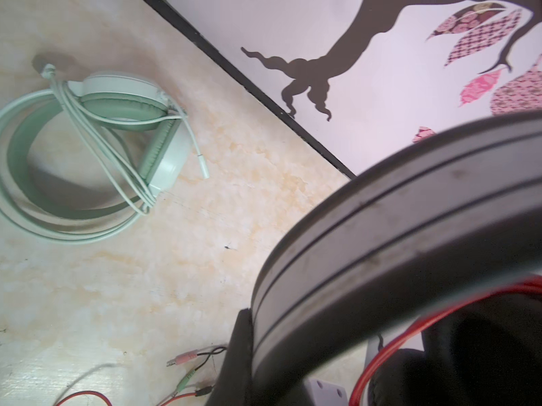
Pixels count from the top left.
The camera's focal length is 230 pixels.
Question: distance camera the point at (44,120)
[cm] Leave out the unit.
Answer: 24.8

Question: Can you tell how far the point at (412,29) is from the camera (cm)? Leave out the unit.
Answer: 33.6

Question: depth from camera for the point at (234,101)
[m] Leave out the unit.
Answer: 0.442

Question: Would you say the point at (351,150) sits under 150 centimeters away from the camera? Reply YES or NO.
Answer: YES

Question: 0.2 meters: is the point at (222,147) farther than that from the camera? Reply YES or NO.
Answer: YES

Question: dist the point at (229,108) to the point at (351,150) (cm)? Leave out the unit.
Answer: 37.4

